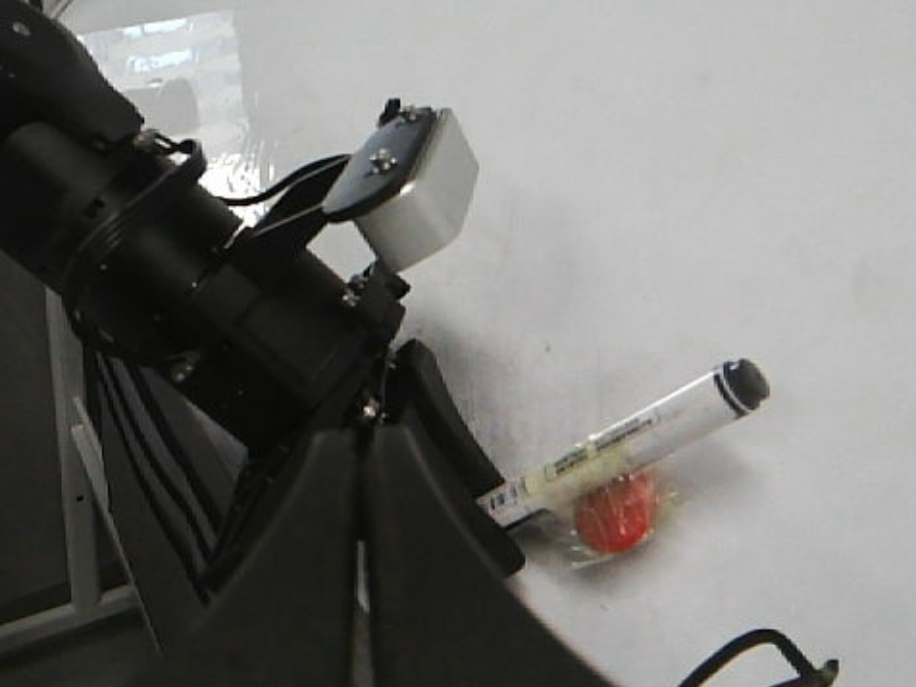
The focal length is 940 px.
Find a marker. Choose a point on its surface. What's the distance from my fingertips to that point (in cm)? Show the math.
Where the fingertips would meet: pixel (367, 497), depth ≈ 11.7 cm
Marker: pixel (714, 401), depth ≈ 27.7 cm
Forward = object depth - fingertip depth = 27.7 - 11.7 = 16.0 cm
Right of the fingertips ≈ 10.3 cm
Down from the fingertips ≈ 1.5 cm
Straight-line distance = √(forward² + right² + down²) = √(16.0² + 10.3² + 1.5²) = 19.1 cm
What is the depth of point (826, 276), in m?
0.299
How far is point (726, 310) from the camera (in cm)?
31.6
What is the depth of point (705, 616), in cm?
27.6
